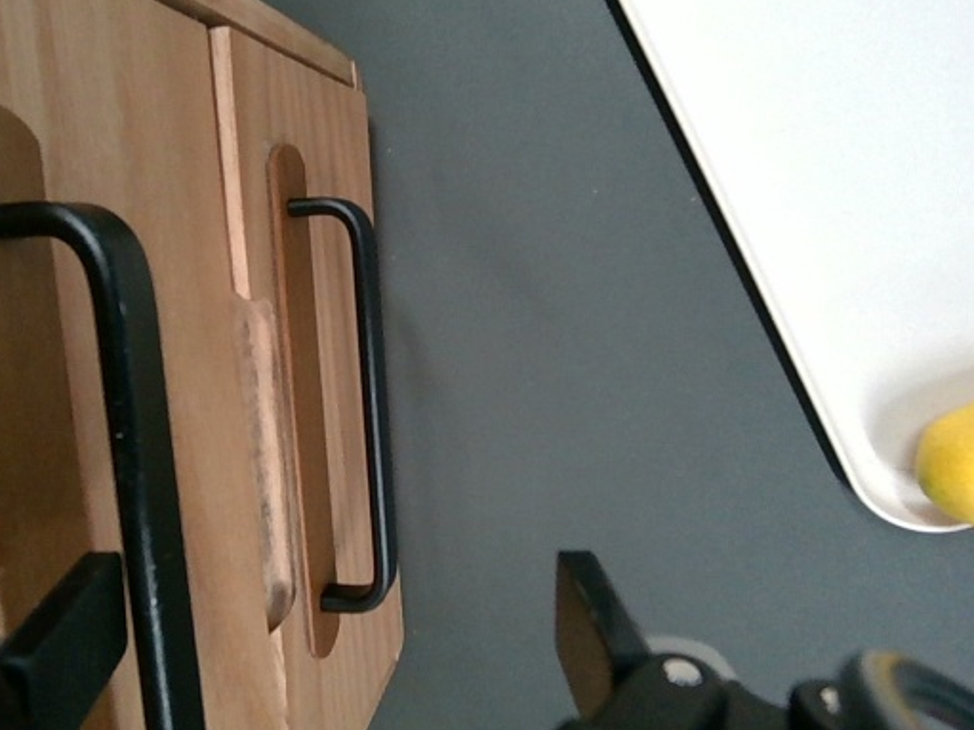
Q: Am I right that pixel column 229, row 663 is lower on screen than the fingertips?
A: Yes.
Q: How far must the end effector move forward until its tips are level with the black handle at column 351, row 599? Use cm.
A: That'd be 13.3 centimeters.
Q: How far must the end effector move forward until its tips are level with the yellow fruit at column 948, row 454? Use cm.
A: That'd be 15.8 centimeters.
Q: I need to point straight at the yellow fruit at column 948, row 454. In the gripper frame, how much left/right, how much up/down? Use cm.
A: The gripper should go 25.5 centimeters right and 2.8 centimeters down.
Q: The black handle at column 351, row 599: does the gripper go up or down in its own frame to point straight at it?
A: Go down.
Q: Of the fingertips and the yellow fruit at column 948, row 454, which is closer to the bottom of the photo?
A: The fingertips are closer to the bottom edge than the yellow fruit at column 948, row 454.
